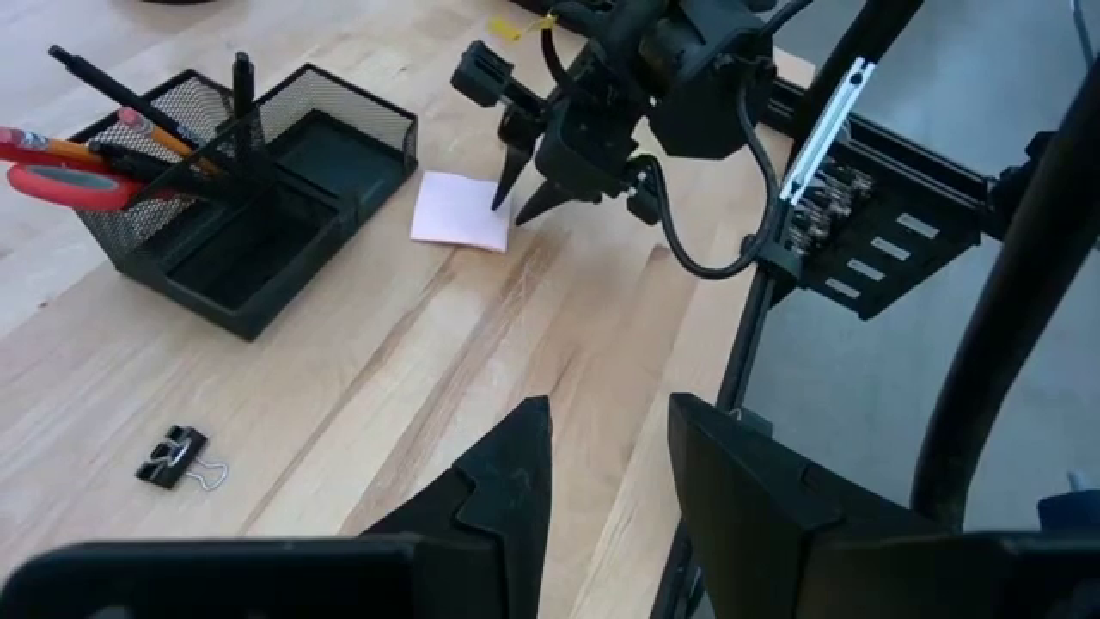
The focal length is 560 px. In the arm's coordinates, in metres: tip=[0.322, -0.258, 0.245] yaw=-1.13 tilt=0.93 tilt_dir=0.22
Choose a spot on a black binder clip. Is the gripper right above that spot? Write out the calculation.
Black binder clip: pixel (177, 449)
Going straight down, the gripper lands at: (451, 569)
Error right in the picture: about -0.156 m
Error up in the picture: about 0.055 m
Picture right, in the arm's axes = (cos(yaw), sin(yaw)) = (cos(-1.13), sin(-1.13)) = (0.427, -0.904)
Picture up, in the arm's axes = (-sin(yaw), cos(yaw)) = (0.904, 0.427)
Move = error right * picture right + error up * picture up = -0.156 * (0.427, -0.904) + 0.055 * (0.904, 0.427) = (-0.017, 0.165) m
New position = tip + move = (0.322, -0.258) + (-0.017, 0.165) = (0.305, -0.093) m
Length of the move = sqrt((-0.017)^2 + 0.165^2) = 0.166 m
Lined up (within 0.02 m)? 0.166 >= 0.02, so no
